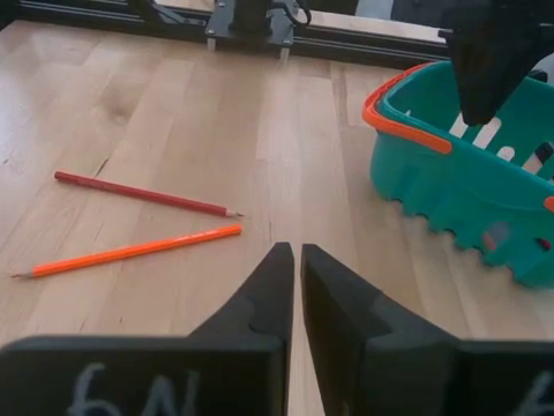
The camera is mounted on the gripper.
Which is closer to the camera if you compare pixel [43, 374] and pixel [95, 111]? Pixel [43, 374] is in front.
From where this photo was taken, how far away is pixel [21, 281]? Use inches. Approximately 10.3 inches.
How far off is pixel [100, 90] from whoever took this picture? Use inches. The depth is 17.3 inches.
